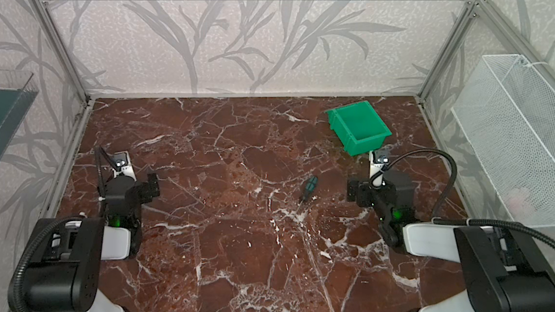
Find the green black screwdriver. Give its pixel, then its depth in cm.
(312, 184), 99.7 cm
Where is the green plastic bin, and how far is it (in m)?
(358, 127), 1.052 m
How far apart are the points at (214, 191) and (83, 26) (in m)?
0.623
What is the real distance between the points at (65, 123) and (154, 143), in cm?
31.7
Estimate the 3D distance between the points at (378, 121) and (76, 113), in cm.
100.2
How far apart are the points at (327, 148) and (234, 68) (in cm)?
40.0
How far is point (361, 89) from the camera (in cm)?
127.6
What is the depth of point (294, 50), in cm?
114.8
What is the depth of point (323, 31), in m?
1.092
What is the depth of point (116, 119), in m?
1.176
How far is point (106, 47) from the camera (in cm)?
112.1
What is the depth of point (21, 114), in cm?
74.2
